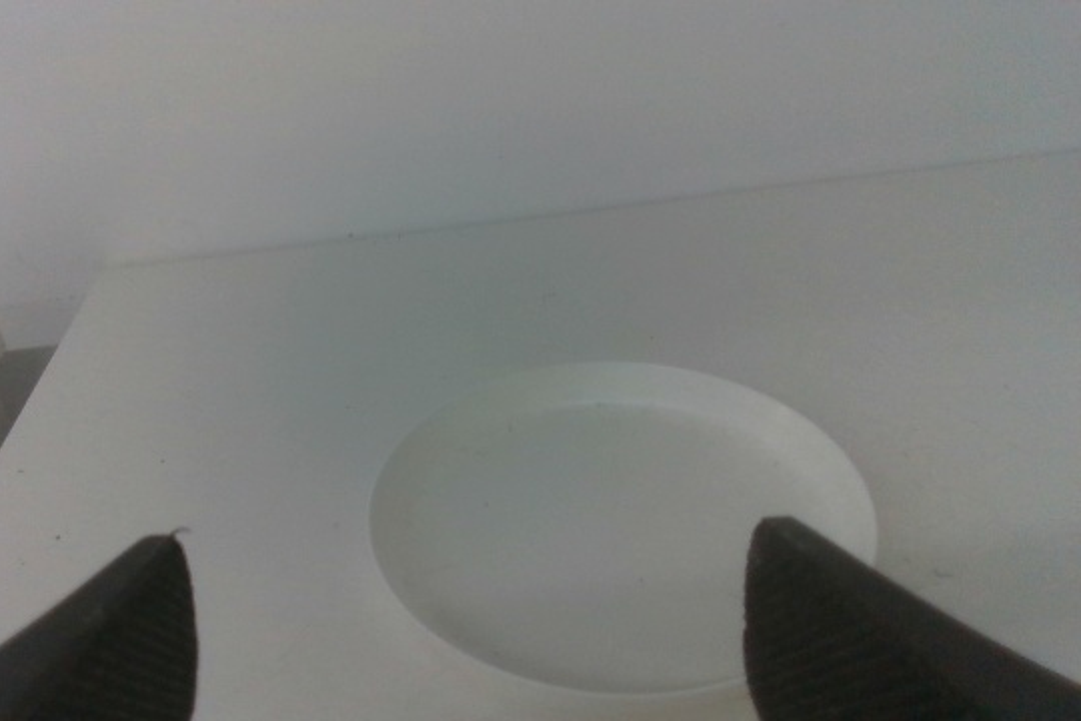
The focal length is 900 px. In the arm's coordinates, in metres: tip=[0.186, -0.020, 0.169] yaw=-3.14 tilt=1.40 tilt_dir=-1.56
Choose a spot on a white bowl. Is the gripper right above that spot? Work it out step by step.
White bowl: pixel (621, 525)
Going straight down, the gripper lands: below the image
Error right in the image ≈ 0.053 m
Error up in the image ≈ 0.176 m
Image right, in the arm's axes = (cos(yaw), sin(yaw)) = (cos(-3.14), sin(-3.14)) = (-1.000, -0.002)
Image up, in the arm's axes = (-sin(yaw), cos(yaw)) = (0.002, -1.000)
Move = error right · image right + error up · image up = 0.053 · (-1.000, -0.002) + 0.176 · (0.002, -1.000) = (-0.053, -0.176) m
Goal = tip + move = (0.186, -0.020) + (-0.053, -0.176) = (0.133, -0.196) m
Length of the move = √((-0.053)² + (-0.176)²) = 0.184 m
Lined up (within 0.02 m)? 0.184 ≥ 0.02, so no
